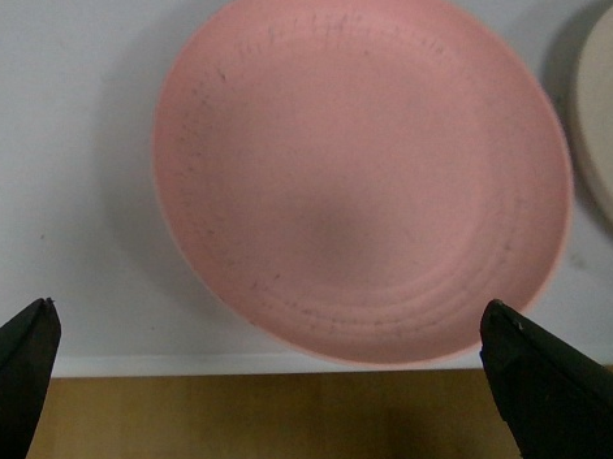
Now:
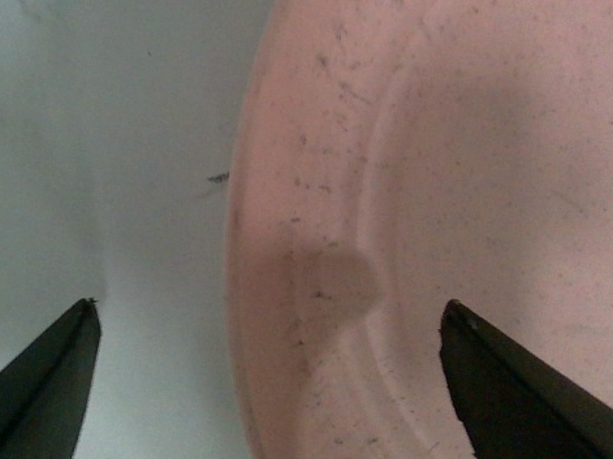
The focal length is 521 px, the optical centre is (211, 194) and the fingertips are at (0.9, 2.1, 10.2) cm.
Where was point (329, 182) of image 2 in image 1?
[193, 130]
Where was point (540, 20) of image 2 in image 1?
[276, 89]
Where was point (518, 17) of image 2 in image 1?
[268, 88]
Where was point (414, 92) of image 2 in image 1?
[229, 109]
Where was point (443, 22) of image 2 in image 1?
[240, 88]
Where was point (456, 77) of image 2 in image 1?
[245, 105]
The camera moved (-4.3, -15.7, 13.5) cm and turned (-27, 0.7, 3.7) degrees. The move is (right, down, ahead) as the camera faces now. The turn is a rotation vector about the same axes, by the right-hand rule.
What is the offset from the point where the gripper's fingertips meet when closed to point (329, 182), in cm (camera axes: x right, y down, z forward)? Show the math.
Match in image 1: (193, 130)
Lens distortion: small
Corrected for the turn = (193, 130) rotated by (27, -0.7, -3.7) degrees = (168, -155)
Shift in y = -155 - 182 = -337 px
Pixels from centre = -155 - 194 = -349 px
Depth = (focal length · move down - pixels from centre · move ahead) / shift = (521 · (-15.7) - (-349) · 13.5) / (-337) = (-8179.7 - (-4711.5)) / (-337) = -3468.2 / (-337) = 10.3 cm
Right of the camera = (x - centre x) · depth / focal length = (329 - 211) · 10.3 / 521 = 2.3 cm
Down from the camera = (y - centre y) · depth / focal length = (182 - 194) · 10.3 / 521 = -0.2 cm
From the fingertips = (right, down, depth) - fingertips = (2.3, -0.2, 10.3) - (0.9, 2.1, 10.2) = (1.4, -2.3, 0.1) cm
Is that point where the fingertips would close? no
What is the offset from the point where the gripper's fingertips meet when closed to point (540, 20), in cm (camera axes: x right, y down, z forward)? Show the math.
Match in image 1: (276, 89)
Lens distortion: small
Corrected for the turn = (276, 89) rotated by (27, -0.7, -3.7) degrees = (267, -224)
Shift in x = 267 - 540 = -273 px
Pixels from centre = 267 - 211 = 56 px
Depth = (focal length · move right - pixels from centre · move ahead) / shift = (521 · (-4.3) - 56 · 13.5) / (-273) = (-2240.3 - 756) / (-273) = -2996.3 / (-273) = 11.0 cm
Right of the camera = (x - centre x) · depth / focal length = (540 - 211) · 11.0 / 521 = 6.9 cm
Down from the camera = (y - centre y) · depth / focal length = (20 - 194) · 11.0 / 521 = -3.7 cm
From the fingertips = (right, down, depth) - fingertips = (6.9, -3.7, 11.0) - (0.9, 2.1, 10.2) = (6.0, -5.8, 0.8) cm
Is that point where the fingertips would close? no
